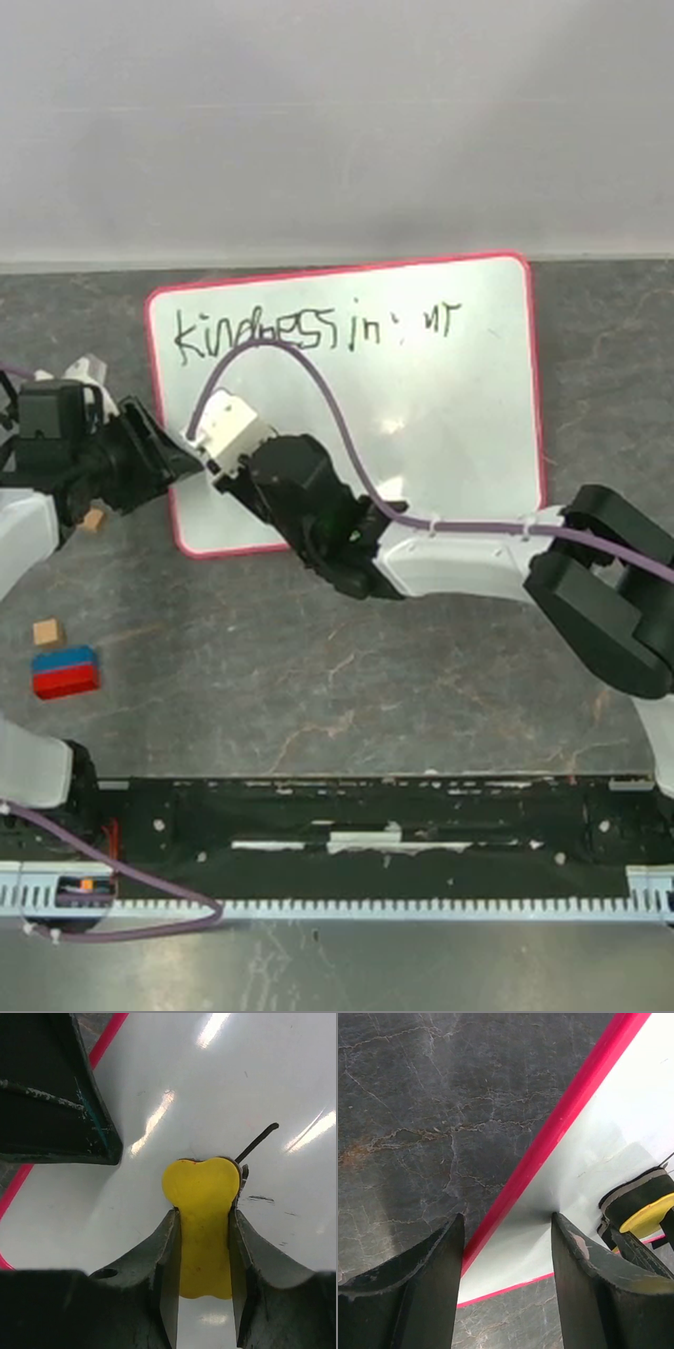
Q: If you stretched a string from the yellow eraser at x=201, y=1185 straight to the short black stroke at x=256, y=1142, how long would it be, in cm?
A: 3.6 cm.
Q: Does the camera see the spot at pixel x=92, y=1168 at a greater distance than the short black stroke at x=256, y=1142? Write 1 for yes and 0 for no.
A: 1
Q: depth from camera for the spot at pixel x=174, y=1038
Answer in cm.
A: 14.6 cm.
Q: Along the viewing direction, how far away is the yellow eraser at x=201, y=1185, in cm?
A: 14.0 cm.
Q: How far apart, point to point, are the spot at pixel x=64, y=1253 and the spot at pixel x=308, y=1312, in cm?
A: 16.5 cm.
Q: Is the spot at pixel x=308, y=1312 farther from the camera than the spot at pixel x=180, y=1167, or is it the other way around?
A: The spot at pixel x=180, y=1167.
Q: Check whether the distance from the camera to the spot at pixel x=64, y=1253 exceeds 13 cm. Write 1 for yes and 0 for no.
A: 1
